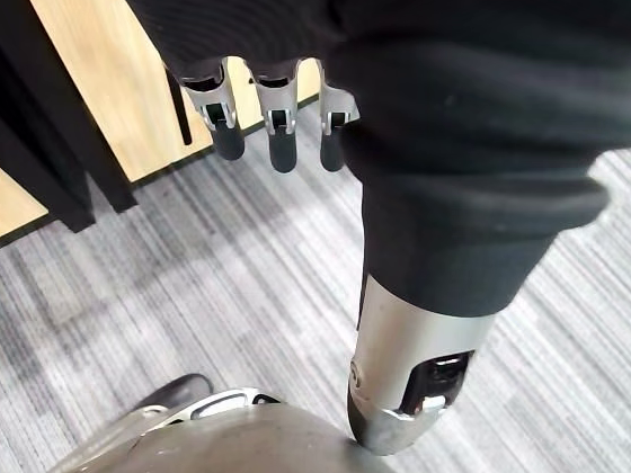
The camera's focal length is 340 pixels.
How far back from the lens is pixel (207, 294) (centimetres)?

63.2 cm.

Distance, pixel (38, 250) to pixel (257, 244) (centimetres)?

39.1 cm.

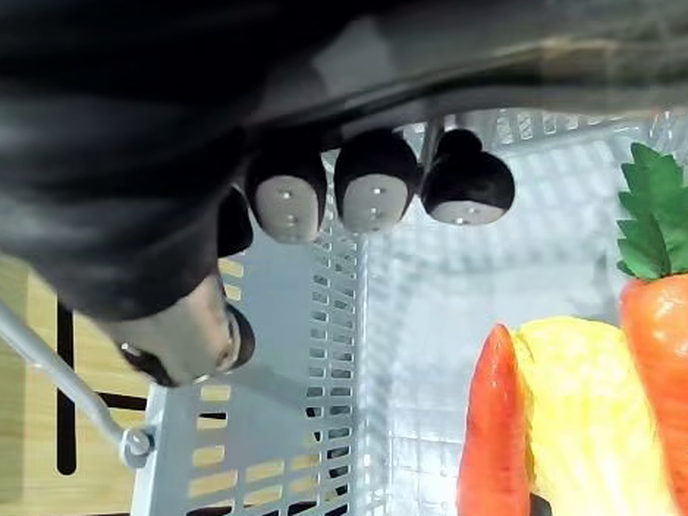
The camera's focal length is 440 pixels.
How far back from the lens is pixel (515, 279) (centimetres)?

29.8 cm.

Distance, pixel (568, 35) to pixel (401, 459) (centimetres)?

28.6 cm.

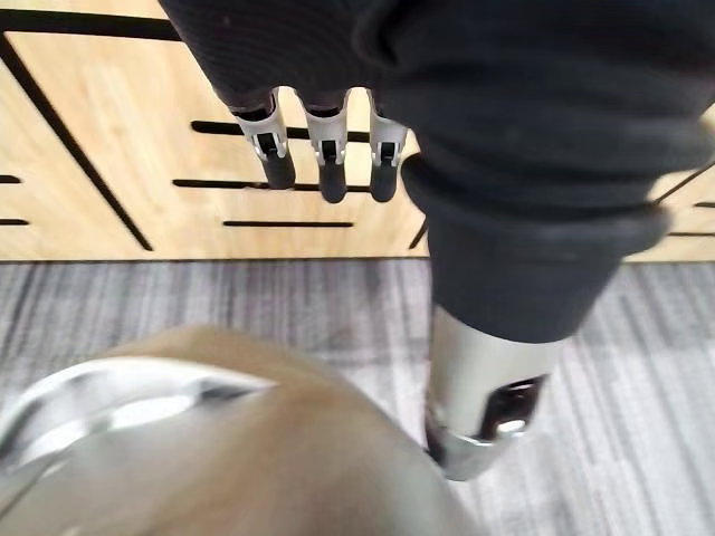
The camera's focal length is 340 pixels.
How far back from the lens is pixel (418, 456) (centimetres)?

16.4 cm.

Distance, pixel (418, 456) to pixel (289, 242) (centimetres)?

58.0 cm.

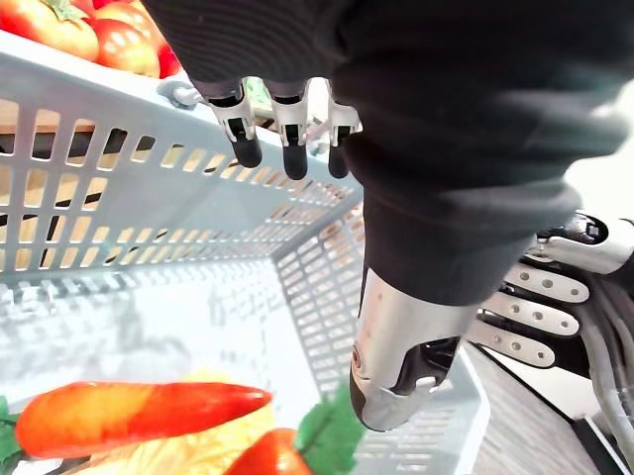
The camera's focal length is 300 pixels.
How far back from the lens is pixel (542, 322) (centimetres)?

14.6 cm.

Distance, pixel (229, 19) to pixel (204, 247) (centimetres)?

27.5 cm.

